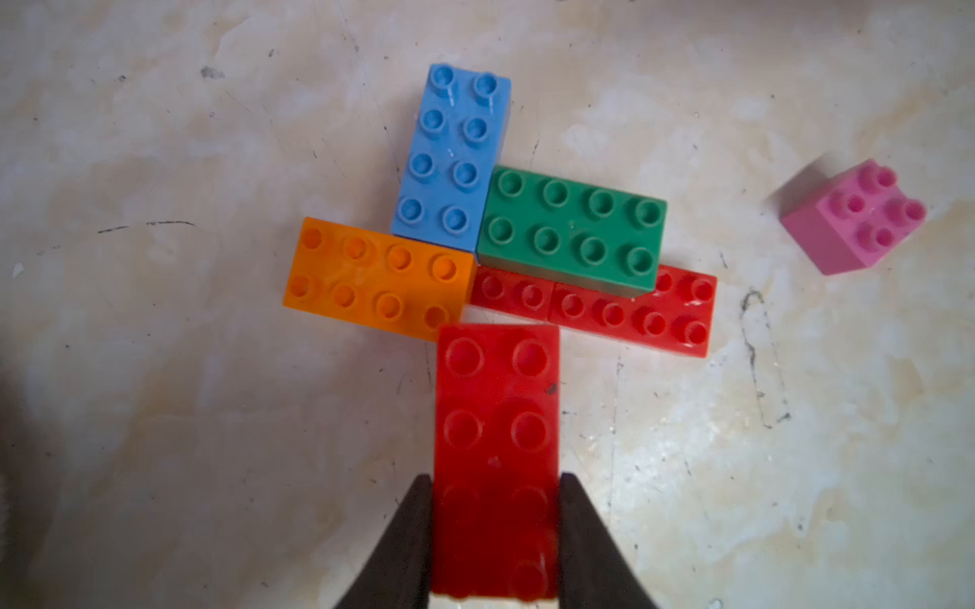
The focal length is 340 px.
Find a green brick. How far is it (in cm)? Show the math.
Pixel: (577, 233)
Edges: (484, 215), (659, 251)
Size in pixels = sqrt((659 - 484)**2 + (251 - 215)**2) = 179 px
True size ~ 6.2 cm
Distance from the camera = focal length * true size / size in pixels = 340 * 6.2 / 179 = 11.8 cm
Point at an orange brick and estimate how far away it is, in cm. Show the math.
Pixel: (374, 280)
Edges: (293, 262), (466, 300)
Size in pixels = sqrt((466 - 293)**2 + (300 - 262)**2) = 177 px
True size ~ 6.3 cm
Distance from the camera = focal length * true size / size in pixels = 340 * 6.3 / 177 = 12.1 cm
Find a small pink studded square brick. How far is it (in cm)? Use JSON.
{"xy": [858, 216], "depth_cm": 13.4}
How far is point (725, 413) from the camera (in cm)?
15.1
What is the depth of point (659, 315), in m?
0.134
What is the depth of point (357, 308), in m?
0.119
